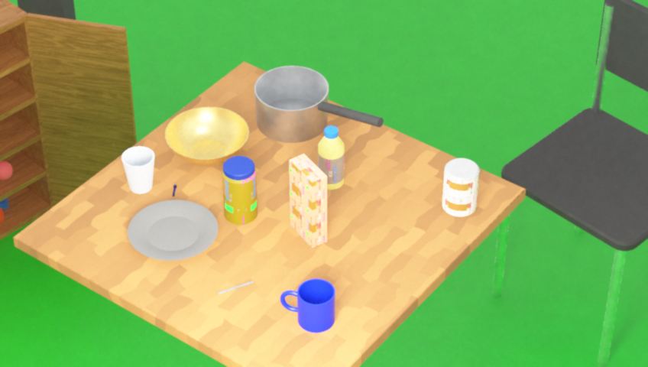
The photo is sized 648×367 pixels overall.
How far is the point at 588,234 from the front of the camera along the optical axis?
486.3cm

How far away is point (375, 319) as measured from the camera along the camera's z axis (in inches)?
129.18

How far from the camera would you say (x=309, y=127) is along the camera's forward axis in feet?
12.12

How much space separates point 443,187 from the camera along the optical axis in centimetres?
350.6

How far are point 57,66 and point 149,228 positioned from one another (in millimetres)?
1234

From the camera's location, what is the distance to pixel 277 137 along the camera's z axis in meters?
3.71

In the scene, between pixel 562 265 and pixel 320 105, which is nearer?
pixel 320 105

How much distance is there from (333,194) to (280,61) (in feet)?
6.58

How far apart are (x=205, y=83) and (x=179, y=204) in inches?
76.32

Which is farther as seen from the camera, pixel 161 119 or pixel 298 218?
pixel 161 119

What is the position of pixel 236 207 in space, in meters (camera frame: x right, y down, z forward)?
(-0.186, 0.051, 3.459)

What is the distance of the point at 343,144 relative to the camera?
3543 mm

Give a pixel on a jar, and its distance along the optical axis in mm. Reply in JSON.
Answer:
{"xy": [240, 190], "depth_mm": 3427}

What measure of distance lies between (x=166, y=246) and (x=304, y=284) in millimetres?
354

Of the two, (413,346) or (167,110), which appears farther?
(167,110)

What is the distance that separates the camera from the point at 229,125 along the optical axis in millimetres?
3712

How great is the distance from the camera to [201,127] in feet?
12.21

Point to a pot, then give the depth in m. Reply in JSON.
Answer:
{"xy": [298, 105], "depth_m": 3.811}

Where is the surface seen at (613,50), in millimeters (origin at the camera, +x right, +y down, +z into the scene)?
(787, -362, 4410)
